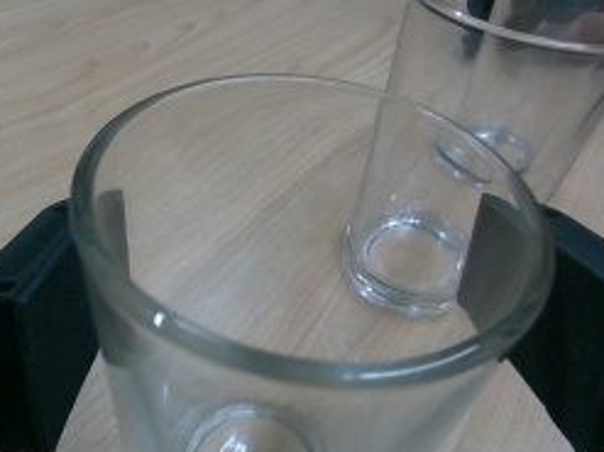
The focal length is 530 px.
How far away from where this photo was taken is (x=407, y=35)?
0.15 meters

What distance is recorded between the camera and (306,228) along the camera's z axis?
0.406ft

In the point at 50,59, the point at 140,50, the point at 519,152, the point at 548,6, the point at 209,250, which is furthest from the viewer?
the point at 140,50

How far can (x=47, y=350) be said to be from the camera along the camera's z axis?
0.232 feet

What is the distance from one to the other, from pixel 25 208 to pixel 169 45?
0.577ft

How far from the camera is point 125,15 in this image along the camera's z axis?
0.37 metres

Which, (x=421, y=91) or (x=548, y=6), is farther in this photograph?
(x=548, y=6)

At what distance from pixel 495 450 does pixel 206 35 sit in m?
0.30

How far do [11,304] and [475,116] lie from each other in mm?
118

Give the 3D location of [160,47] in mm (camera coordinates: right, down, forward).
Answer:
(-93, -117, 336)

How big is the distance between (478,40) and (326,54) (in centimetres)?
24.3

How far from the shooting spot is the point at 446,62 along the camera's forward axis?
137 millimetres

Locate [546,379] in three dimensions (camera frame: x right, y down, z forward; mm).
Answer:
(38, 24, 88)

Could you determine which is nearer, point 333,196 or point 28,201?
point 333,196

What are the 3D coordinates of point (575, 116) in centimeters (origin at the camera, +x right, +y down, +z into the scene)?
(6.8, -2.8, 13.9)

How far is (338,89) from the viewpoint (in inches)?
3.85

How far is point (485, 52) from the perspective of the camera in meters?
0.13

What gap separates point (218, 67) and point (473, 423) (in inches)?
9.72

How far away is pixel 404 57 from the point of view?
0.492 feet

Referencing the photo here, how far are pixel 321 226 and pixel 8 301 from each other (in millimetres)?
74

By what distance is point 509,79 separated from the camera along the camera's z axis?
0.433ft

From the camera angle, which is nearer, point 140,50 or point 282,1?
point 140,50

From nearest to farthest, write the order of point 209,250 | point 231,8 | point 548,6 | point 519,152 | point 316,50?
point 209,250 < point 519,152 < point 548,6 < point 316,50 < point 231,8
